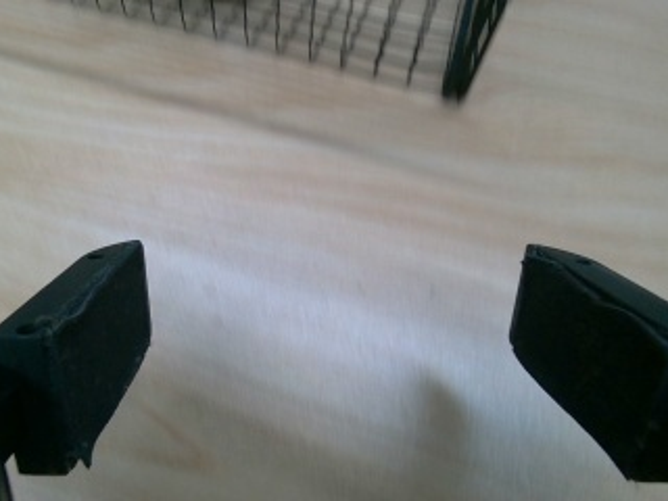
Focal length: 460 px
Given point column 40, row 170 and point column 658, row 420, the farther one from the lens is point column 40, row 170.
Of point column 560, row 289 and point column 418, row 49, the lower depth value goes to point column 560, row 289.
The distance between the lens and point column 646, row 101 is 18.9 centimeters.
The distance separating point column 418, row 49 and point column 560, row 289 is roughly 14.0 centimeters.
